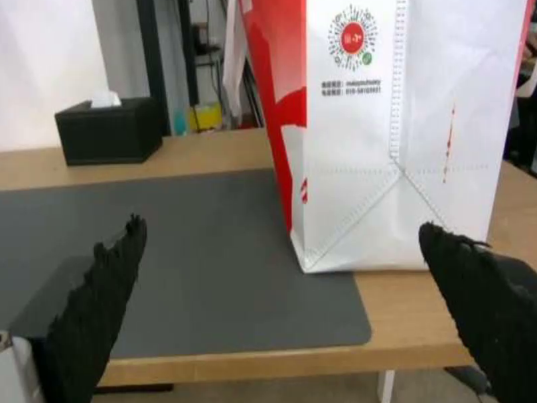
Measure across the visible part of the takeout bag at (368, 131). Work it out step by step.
True size ≈ 25.5 cm
Edges: (267, 131), (505, 131)
Size in the image = 505 - 267 = 238 px
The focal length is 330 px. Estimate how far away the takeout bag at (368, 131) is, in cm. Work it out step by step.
Distance from the camera = focal length × true size / size in the image = 330 × 25.5 / 238 = 35.4 cm
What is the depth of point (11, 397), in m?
0.062
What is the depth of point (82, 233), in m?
0.524
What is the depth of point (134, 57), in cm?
102.9
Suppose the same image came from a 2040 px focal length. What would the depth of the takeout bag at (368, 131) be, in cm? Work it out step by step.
Distance from the camera = focal length × true size / size in the image = 2040 × 25.5 / 238 = 218.6 cm
